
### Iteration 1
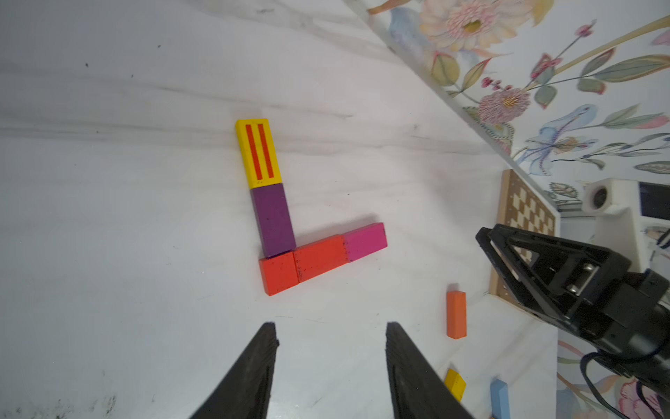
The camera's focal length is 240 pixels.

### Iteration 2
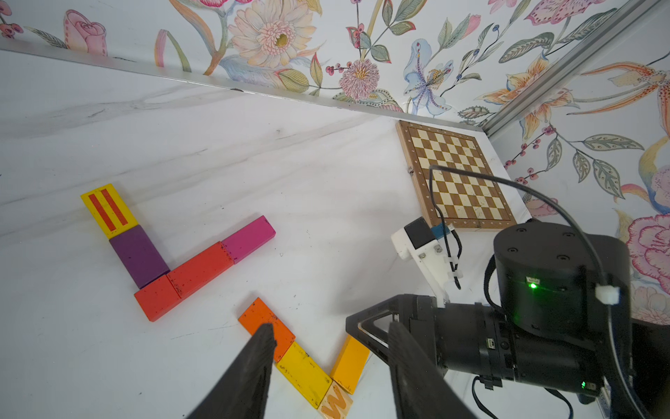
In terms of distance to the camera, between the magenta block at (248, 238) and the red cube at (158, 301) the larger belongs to the magenta block.
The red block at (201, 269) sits 25.7 cm from the camera.
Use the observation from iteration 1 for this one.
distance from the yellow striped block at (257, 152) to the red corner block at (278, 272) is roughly 10.3 cm
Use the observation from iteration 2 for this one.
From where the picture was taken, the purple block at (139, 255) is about 24.3 cm away.
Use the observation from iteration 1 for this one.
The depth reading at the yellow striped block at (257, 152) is 21.1 cm.
